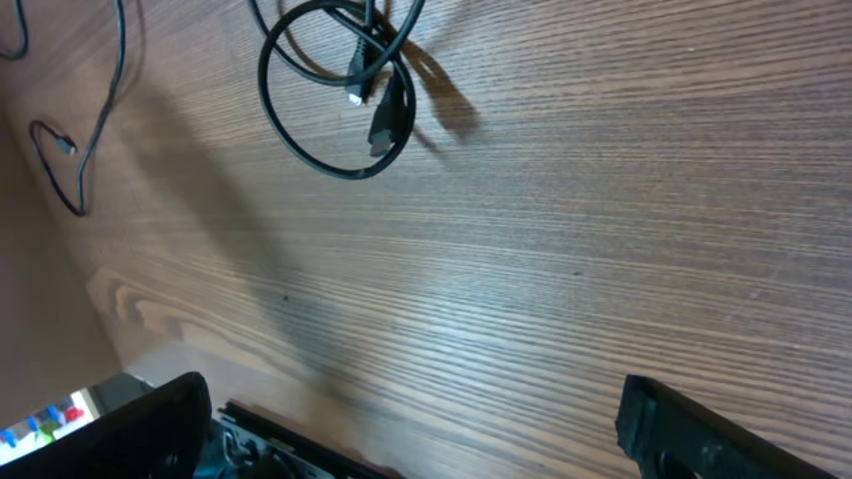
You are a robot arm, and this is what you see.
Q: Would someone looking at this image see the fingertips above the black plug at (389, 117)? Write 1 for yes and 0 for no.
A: 0
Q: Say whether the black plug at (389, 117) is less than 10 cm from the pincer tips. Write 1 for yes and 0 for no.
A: 0
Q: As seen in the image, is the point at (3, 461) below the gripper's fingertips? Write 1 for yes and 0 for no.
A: 1
